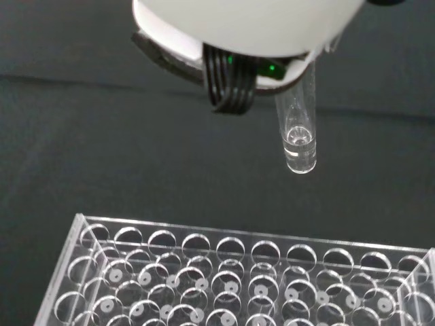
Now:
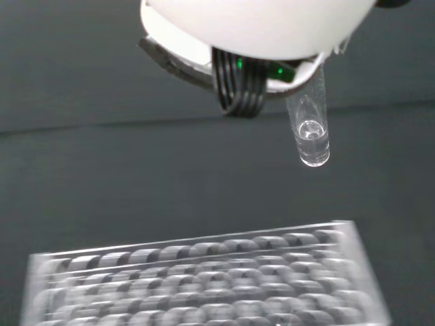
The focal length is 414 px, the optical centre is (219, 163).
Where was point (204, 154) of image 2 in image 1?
[274, 143]
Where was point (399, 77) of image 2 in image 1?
out of view
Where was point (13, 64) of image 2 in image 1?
[89, 16]
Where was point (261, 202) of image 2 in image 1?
[331, 208]
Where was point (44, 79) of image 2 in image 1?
[118, 36]
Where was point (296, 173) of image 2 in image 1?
[377, 184]
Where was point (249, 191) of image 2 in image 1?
[319, 193]
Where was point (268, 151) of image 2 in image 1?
[347, 153]
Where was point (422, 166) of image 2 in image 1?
out of view
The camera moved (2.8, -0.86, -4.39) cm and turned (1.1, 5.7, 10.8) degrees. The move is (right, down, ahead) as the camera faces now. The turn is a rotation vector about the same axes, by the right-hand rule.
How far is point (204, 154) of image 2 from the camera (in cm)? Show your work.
In image 1: (274, 143)
Lens distortion: small
With the camera's turn undone = (274, 143) rotated by (-1.1, -5.7, -10.8) degrees = (229, 145)
Disparity in x = 229 - 204 = 25 px
Pixels from centre = 229 - 219 = 10 px
Depth = (focal length · move right - pixels from centre · move ahead) / disparity = (414 · 2.8 - 10 · (-4.39)) / 25 = (1159.2 - (-43.9)) / 25 = 1203.1 / 25 = 48.1 cm
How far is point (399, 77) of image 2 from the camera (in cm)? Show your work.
In image 1: out of view, so can't triangulate
Depth by eye ≈ 54.1 cm
